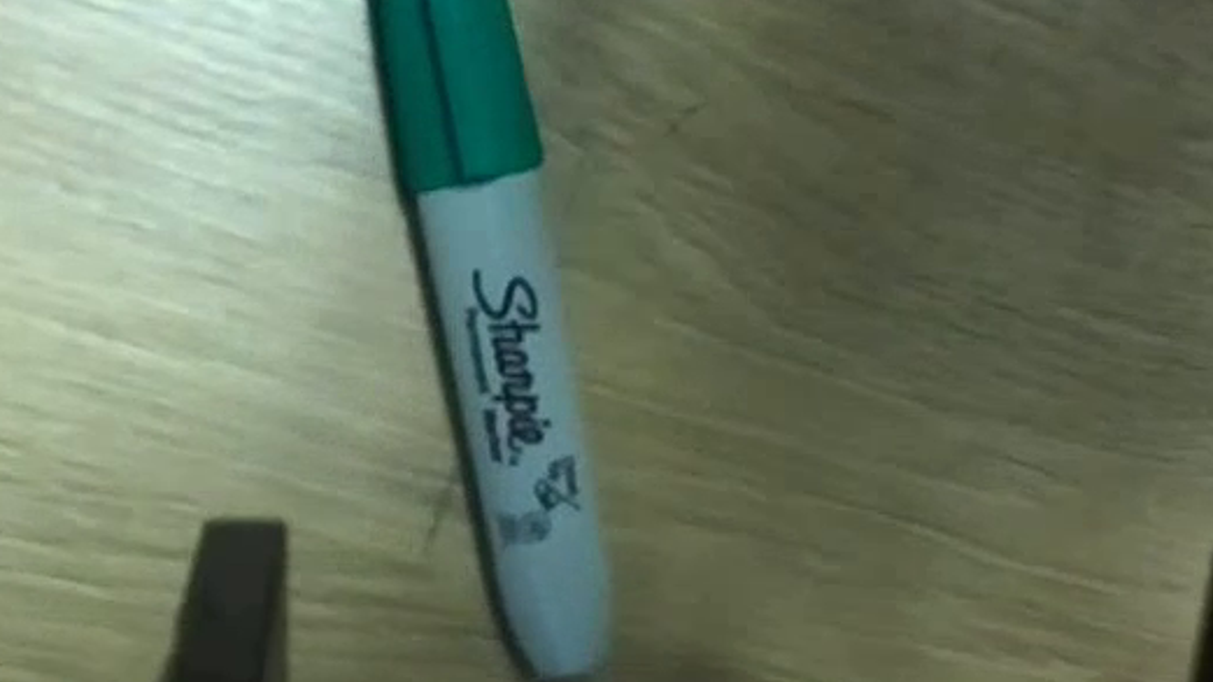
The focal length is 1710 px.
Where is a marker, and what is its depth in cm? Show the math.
Location: (492, 271)
Opposite edges: (422, 286), (553, 265)
Size in the image = sqrt((553 - 422)^2 + (286 - 265)^2) = 133 px
Physical size ≈ 2.3 cm
Depth = focal length * physical size / size in the image = 1710 * 2.3 / 133 = 29.6 cm
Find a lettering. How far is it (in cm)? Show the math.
Location: (511, 366)
Opposite edges: (503, 283), (516, 464)
Size in the image = sqrt((516 - 503)^2 + (464 - 283)^2) = 181 px
Physical size ≈ 3.1 cm
Depth = focal length * physical size / size in the image = 1710 * 3.1 / 181 = 29.3 cm
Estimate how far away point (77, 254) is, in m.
0.294
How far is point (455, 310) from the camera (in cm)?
29.3
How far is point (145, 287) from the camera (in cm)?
29.6
